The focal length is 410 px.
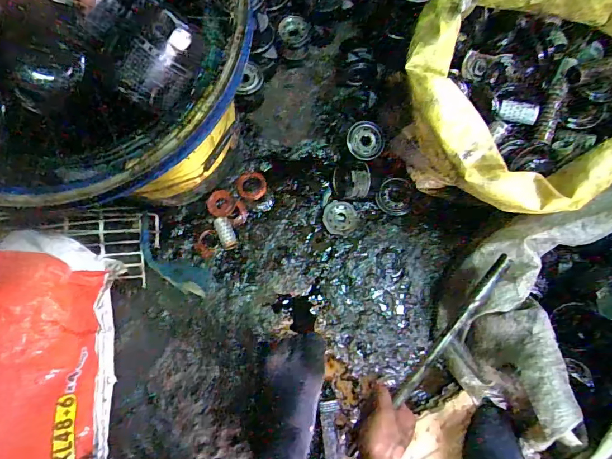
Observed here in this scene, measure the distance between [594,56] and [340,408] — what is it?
2.087ft

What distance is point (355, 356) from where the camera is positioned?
0.69 m

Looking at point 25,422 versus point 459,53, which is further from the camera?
point 459,53

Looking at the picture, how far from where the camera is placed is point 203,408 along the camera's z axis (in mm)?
670

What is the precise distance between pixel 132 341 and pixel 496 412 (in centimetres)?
59.9

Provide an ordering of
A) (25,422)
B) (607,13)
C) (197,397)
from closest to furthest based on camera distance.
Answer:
(25,422) → (607,13) → (197,397)

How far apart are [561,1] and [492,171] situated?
250 millimetres

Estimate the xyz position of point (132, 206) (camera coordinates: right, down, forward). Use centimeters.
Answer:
(-29.0, -3.8, 70.0)

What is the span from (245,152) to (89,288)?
34.5 centimetres

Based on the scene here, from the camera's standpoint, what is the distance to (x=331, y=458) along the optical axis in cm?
64.1

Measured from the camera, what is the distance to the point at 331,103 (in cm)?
75.7

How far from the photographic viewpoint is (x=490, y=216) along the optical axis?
636 mm

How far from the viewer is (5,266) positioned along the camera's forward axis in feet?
1.60

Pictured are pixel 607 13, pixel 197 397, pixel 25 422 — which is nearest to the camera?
pixel 25 422

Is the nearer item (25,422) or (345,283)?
(25,422)

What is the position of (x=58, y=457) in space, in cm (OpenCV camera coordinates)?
(-29.5, 27.2, 49.7)

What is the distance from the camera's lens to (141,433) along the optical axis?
2.179 ft

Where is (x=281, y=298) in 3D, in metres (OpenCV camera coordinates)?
(-0.041, 0.119, 0.713)

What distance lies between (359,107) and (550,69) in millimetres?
296

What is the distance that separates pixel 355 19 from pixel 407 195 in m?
0.32

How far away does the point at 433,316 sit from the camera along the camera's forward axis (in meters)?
0.69

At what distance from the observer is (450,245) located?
0.68 metres

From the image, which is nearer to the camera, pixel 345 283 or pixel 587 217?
pixel 587 217
